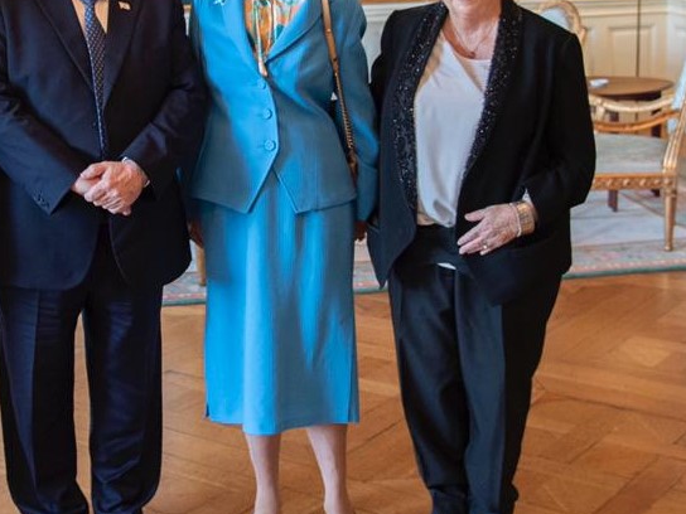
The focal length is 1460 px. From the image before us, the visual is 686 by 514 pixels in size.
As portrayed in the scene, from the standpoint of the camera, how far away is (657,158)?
22.2 ft

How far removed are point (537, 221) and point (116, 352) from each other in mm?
1011

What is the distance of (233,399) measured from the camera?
345 cm

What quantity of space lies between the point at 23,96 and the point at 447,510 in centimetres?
144

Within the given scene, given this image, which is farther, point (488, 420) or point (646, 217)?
point (646, 217)

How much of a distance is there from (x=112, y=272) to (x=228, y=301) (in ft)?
0.93

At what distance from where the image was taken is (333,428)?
348cm

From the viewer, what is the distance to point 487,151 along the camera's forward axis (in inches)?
129

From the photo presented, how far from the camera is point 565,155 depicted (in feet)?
11.0

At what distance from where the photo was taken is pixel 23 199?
3.21 m

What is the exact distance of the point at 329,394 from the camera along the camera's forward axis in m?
3.43

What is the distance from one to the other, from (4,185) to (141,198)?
1.03 ft

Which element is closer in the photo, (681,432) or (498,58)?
(498,58)

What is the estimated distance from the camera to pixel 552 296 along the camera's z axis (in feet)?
11.5

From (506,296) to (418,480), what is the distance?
922 mm

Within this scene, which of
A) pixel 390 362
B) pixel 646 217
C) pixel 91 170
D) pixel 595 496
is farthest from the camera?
pixel 646 217

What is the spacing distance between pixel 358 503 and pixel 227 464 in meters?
0.46

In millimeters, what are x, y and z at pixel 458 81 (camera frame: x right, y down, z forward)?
(257, -395, 3285)

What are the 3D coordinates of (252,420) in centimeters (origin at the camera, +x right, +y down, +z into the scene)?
(-21, 38, 340)

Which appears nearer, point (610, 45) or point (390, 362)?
point (390, 362)

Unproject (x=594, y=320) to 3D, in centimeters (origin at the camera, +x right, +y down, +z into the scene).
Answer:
(93, 23, 558)

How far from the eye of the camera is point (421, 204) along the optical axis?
3.34 meters

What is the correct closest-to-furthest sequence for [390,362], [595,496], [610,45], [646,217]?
[595,496] → [390,362] → [646,217] → [610,45]
